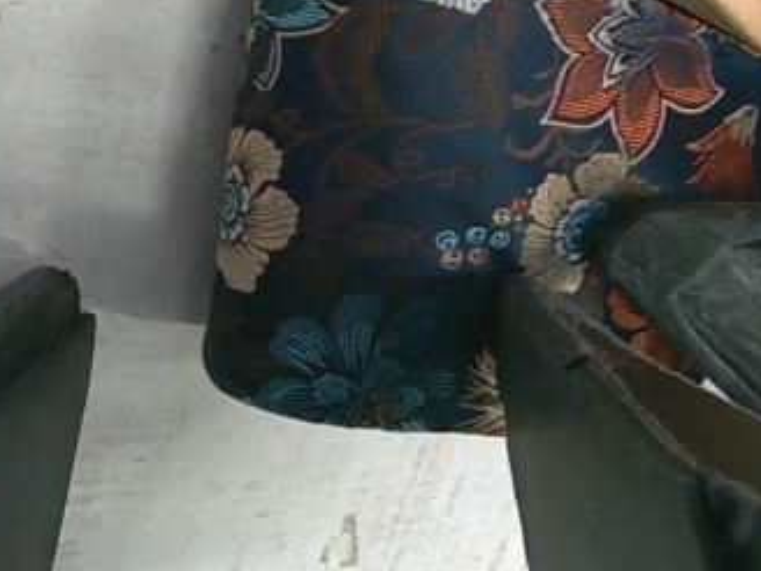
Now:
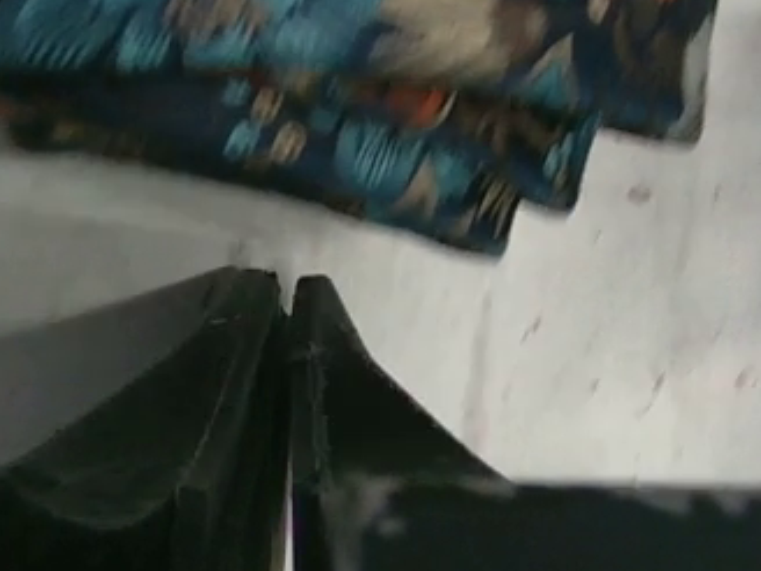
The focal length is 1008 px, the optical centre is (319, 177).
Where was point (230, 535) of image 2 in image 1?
on the gripper
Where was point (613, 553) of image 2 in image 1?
on the gripper
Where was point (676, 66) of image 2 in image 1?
hidden
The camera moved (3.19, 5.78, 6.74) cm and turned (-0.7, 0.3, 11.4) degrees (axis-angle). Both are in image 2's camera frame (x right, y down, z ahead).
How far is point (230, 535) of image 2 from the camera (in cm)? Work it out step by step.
In image 1: it moves with the camera, so can't triangulate
Depth by eye ~ 8.7 cm
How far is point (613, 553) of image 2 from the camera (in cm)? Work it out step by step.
In image 1: it moves with the camera, so can't triangulate
Depth by eye ~ 3.2 cm
